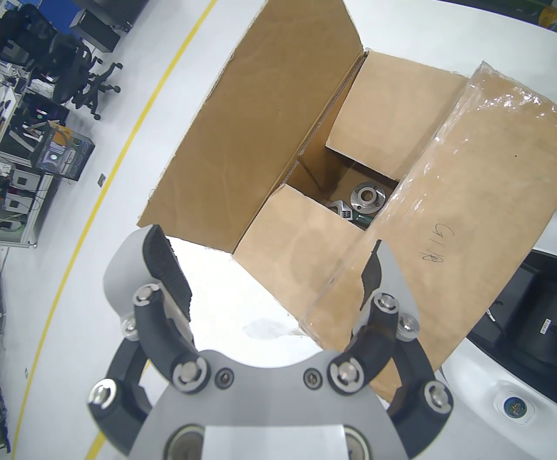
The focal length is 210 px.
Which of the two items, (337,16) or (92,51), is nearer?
(337,16)

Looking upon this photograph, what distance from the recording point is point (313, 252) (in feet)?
0.757

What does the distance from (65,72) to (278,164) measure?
3.140 metres

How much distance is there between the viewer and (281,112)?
231 millimetres

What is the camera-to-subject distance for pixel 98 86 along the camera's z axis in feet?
6.900

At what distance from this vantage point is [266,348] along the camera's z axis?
0.403m

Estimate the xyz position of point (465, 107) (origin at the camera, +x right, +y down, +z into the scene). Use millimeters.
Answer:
(188, -119, 185)

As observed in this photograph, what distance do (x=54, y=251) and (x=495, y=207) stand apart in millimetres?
3218

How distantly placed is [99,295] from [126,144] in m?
1.329

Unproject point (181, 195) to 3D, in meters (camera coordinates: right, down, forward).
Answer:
(-0.097, -0.038, 0.224)

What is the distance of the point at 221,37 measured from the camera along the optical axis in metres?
1.565

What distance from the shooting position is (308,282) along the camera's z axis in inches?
9.03

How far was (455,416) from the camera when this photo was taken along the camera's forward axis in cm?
65.7

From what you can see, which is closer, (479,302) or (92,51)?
(479,302)

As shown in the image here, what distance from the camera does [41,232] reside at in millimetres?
2358

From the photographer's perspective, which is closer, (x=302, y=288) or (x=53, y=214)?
(x=302, y=288)

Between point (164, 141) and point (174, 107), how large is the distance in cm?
29.8

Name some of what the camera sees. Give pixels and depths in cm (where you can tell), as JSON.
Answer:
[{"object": "adjustable wrench", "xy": [343, 211]}, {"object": "metal flange", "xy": [364, 197], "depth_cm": 35.2}]
